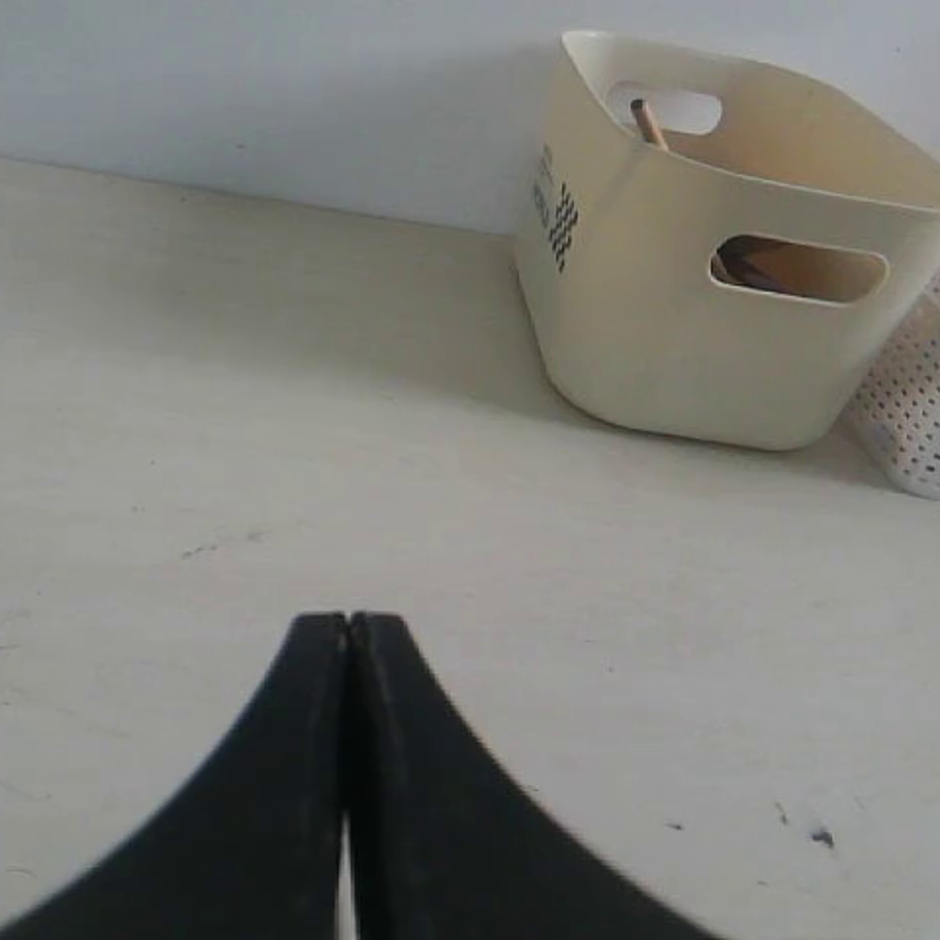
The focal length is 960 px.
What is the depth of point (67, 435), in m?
0.420
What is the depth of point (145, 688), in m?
0.319
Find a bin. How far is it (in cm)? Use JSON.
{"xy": [704, 333], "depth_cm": 45.2}
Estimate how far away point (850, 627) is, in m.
0.403
